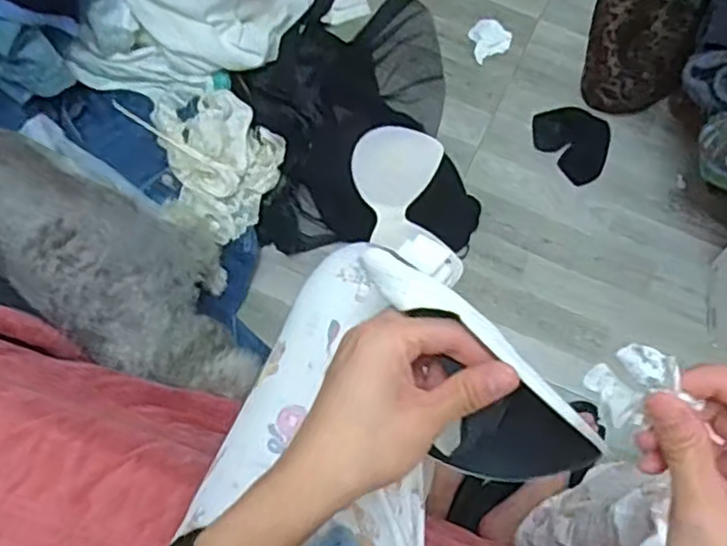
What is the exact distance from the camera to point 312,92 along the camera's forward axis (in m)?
1.110

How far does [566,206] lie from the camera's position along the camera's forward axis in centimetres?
105.0

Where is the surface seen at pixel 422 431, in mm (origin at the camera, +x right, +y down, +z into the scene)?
(28, 74, 323)

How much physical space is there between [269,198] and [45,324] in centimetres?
36.8

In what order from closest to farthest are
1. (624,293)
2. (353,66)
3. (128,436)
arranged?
(128,436), (624,293), (353,66)

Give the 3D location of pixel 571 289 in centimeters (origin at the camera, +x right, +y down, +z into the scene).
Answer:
(31.0, 2.5, 102.1)

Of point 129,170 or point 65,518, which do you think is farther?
point 129,170

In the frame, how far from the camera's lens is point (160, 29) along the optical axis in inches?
40.68

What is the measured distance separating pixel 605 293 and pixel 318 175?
0.461 meters

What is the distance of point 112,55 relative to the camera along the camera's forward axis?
1.049 m

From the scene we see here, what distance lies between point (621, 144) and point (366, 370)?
0.873 metres

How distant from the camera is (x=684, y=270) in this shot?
1.007m

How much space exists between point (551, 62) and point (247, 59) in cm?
46.6

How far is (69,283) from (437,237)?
49.8cm

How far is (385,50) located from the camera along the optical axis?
1.139m

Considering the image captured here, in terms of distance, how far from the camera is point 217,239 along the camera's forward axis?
103.0cm

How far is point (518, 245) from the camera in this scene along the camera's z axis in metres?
1.041

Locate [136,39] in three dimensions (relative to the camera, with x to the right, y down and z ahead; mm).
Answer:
(-306, -317, 1036)

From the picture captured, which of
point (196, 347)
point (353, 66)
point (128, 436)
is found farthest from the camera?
point (353, 66)

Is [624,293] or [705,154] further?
[624,293]

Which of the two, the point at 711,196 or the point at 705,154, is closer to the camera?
the point at 705,154

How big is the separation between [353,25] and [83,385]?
2.323 ft

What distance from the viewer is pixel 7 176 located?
0.790 meters
